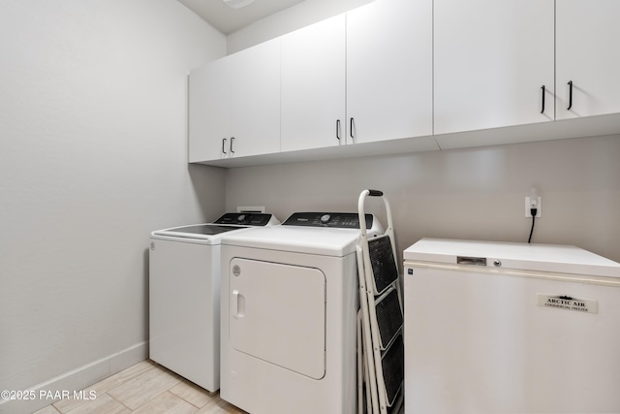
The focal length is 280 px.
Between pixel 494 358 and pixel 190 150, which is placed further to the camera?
pixel 190 150

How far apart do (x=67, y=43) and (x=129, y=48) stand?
357mm

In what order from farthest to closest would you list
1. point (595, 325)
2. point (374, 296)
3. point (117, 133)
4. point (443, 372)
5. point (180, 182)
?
point (180, 182) > point (117, 133) > point (374, 296) > point (443, 372) > point (595, 325)

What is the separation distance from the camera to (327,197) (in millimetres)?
2098

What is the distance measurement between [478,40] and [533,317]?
118 cm

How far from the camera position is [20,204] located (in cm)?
143

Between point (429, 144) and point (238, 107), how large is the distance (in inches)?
52.3

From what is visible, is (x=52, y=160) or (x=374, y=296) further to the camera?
(x=52, y=160)

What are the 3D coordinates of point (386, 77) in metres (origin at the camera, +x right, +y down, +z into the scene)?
(0.40, -0.69, 1.46)

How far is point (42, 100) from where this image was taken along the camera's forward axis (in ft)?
4.91

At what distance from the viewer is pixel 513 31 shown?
118cm

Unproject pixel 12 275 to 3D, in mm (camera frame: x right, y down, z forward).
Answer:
(-1523, 352, 1409)

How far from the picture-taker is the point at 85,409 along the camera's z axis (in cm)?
149

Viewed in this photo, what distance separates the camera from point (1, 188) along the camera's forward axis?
137 cm

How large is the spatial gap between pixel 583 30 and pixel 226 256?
1876 millimetres

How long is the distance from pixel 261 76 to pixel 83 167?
4.09ft

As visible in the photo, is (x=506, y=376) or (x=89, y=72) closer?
(x=506, y=376)

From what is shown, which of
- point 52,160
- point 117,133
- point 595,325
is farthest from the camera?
point 117,133

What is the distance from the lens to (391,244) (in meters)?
1.63

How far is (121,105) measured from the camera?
1834 mm

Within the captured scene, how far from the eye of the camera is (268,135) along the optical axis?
1868mm

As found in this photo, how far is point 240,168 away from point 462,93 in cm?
187

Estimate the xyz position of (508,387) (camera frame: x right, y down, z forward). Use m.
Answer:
(0.72, 0.65, 1.00)
